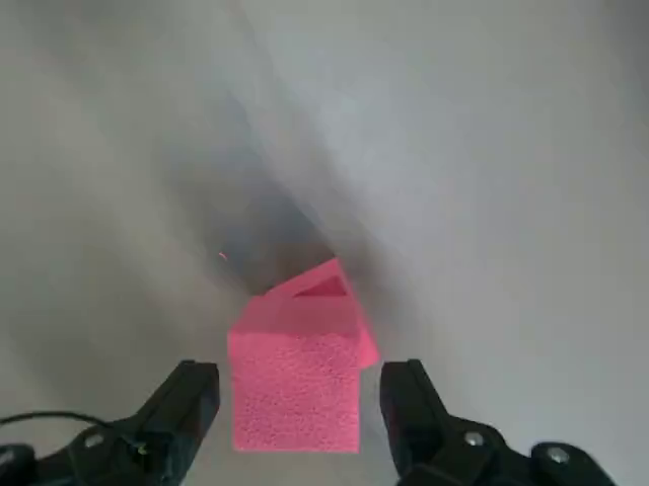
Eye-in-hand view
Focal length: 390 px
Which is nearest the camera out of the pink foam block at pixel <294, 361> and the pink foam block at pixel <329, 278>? the pink foam block at pixel <294, 361>
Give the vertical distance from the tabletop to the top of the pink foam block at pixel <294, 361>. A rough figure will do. 123mm
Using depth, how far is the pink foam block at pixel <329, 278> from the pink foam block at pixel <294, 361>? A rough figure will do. 95mm
